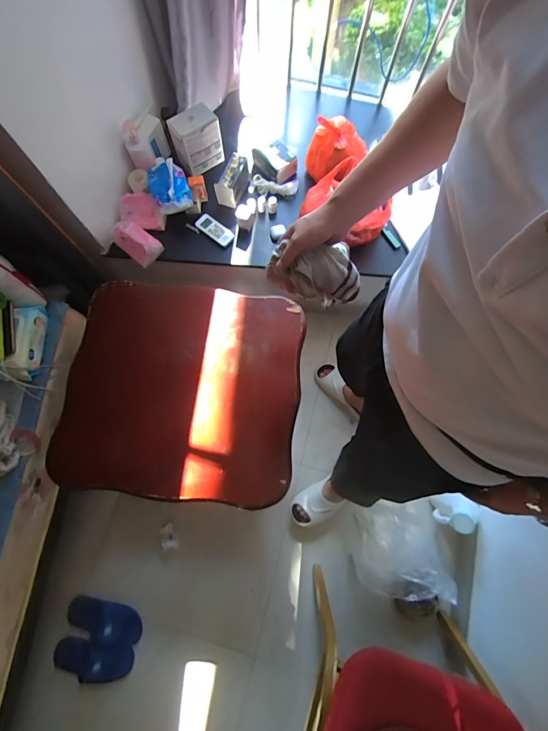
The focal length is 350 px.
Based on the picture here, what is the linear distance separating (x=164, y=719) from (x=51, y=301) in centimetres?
132.1

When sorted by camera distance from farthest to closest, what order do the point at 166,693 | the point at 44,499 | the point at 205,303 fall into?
the point at 166,693, the point at 44,499, the point at 205,303

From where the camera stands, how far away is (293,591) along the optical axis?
1.257m

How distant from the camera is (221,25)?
3.261ft

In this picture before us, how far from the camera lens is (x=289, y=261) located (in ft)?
1.815

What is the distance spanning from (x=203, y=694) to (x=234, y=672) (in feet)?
0.351

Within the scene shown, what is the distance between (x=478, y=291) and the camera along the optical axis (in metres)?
0.239

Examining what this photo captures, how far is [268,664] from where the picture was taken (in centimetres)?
119.3

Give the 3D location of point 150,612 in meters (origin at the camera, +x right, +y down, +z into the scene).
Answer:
(-0.406, 0.799, 1.212)

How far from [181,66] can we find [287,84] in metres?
0.486

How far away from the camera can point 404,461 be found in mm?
593

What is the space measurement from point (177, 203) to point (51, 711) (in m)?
1.539

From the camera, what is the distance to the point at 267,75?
1211 mm

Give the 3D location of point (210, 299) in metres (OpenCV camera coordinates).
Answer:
(-0.168, -0.179, 0.911)

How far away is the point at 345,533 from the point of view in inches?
50.69

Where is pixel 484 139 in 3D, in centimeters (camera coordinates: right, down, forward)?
(13.7, -14.9, 21.7)

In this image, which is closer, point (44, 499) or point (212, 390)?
point (212, 390)

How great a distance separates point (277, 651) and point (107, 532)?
67.6cm

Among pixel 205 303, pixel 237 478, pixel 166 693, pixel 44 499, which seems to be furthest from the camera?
pixel 166 693

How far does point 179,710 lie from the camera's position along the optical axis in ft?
3.821

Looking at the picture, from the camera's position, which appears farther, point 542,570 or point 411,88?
point 411,88

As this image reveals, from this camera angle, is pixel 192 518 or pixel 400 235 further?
pixel 192 518

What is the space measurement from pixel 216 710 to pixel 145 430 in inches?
37.79
